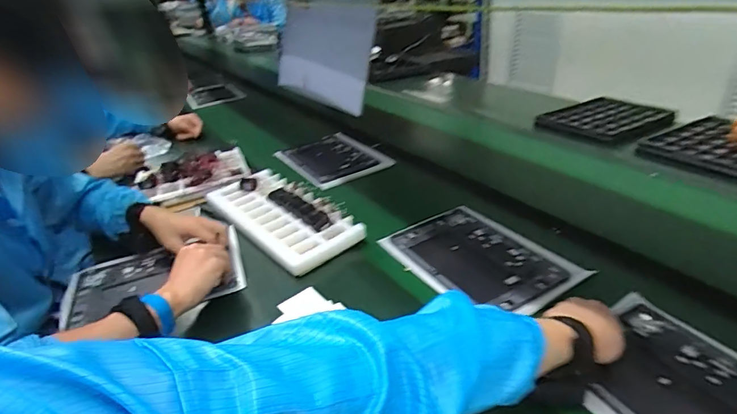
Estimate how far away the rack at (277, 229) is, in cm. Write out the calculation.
Edges: (206, 195), (366, 235)
True span ≈ 32.4 cm
Span in pixels = √((366 − 206)² + (235 − 195)²) = 165 px
Focal length ≈ 450 px
Distance from the camera = focal length × true span / span in pixels = 450 × 32.4 / 165 = 88.4 cm
